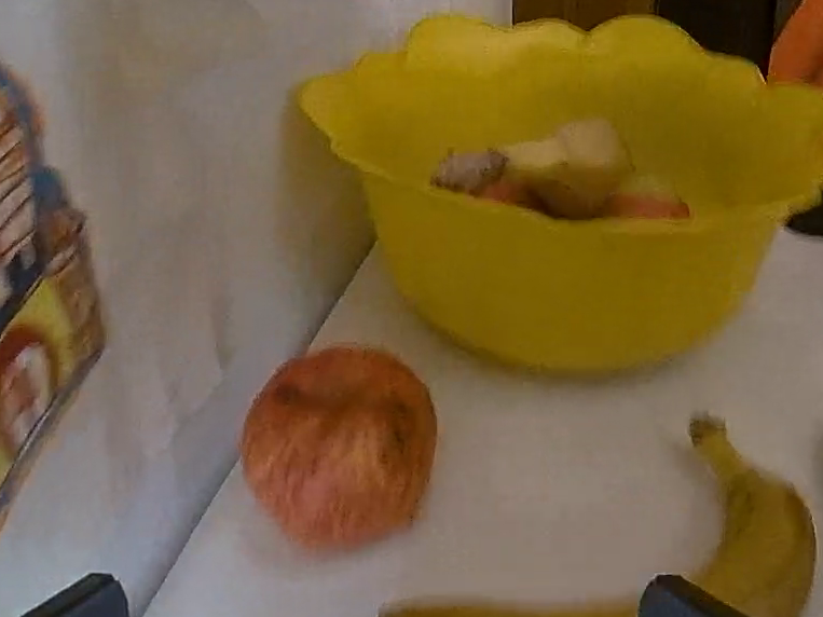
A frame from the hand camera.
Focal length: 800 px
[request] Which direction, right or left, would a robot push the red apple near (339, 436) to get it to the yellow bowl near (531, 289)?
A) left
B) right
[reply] B
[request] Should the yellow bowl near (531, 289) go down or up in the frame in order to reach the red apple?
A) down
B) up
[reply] A
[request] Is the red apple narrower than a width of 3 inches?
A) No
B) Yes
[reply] B
